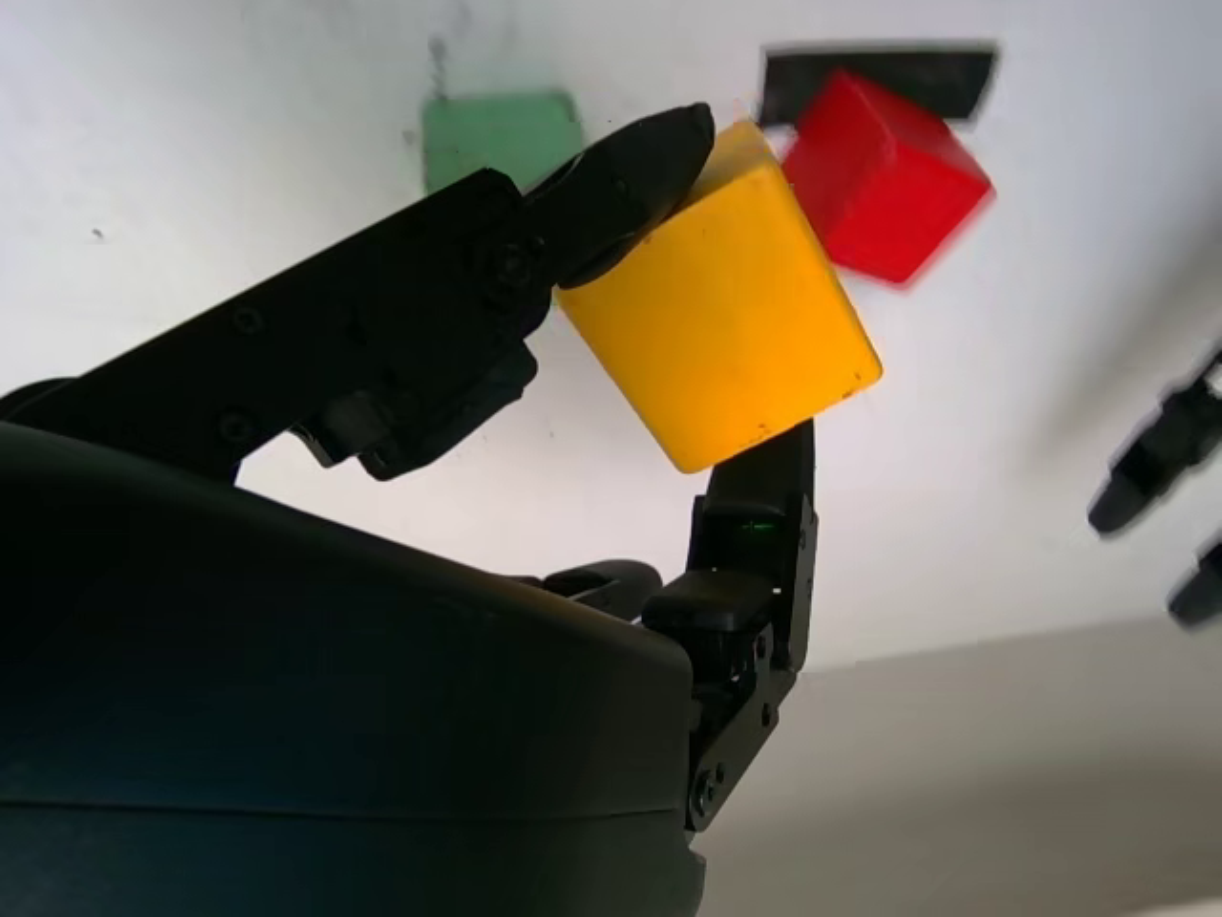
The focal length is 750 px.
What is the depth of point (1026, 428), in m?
0.45
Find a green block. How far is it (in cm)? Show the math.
Location: (520, 134)
Edges: (422, 146), (581, 137)
Span in pixels = sqrt((581 - 422)**2 + (146 - 137)**2) = 159 px
Real span ~ 4.6 cm
Distance from the camera = focal length * real span / span in pixels = 750 * 4.6 / 159 = 21.7 cm
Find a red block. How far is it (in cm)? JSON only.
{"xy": [884, 180], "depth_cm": 22.6}
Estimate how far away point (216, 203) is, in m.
0.25
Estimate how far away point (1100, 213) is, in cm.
31.9
